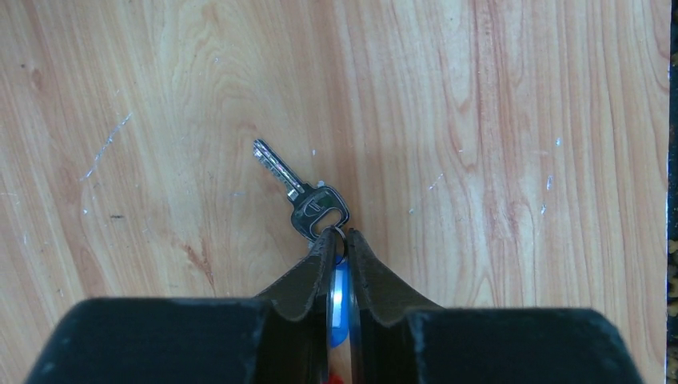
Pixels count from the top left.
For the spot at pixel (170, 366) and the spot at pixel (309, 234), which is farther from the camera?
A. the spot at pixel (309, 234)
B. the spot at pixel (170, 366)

A.

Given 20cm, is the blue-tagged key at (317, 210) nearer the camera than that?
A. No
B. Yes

B.

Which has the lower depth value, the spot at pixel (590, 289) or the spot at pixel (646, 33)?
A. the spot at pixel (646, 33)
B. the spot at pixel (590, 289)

A.

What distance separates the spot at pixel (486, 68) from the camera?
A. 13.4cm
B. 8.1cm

A.

